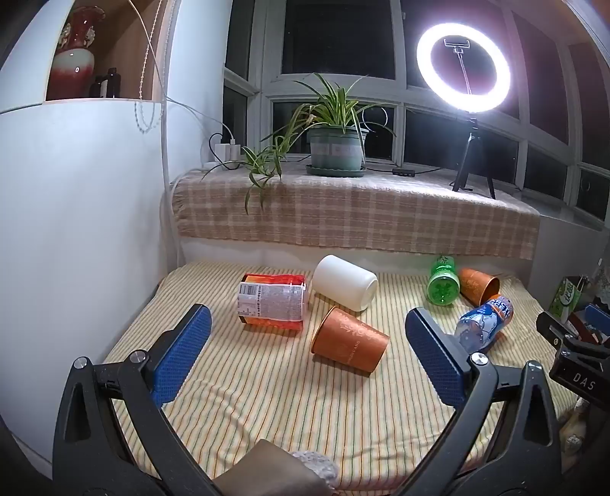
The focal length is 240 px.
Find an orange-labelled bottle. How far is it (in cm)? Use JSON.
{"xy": [273, 301], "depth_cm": 31.3}
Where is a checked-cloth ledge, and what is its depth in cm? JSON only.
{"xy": [343, 218], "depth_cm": 45.4}
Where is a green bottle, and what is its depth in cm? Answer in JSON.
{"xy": [442, 284], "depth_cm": 37.3}
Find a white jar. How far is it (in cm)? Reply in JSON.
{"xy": [345, 282], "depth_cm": 37.0}
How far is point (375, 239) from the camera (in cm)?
46.3
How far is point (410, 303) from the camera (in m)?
0.400
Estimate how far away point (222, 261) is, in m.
0.534
